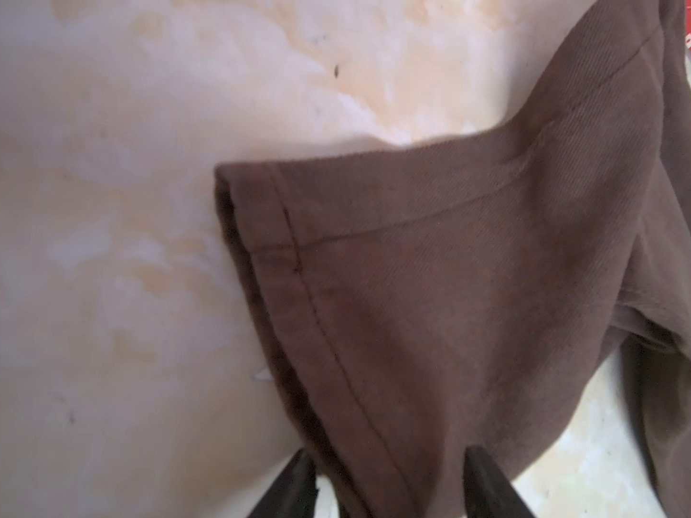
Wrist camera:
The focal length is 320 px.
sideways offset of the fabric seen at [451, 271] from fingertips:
Right by 2.5 cm
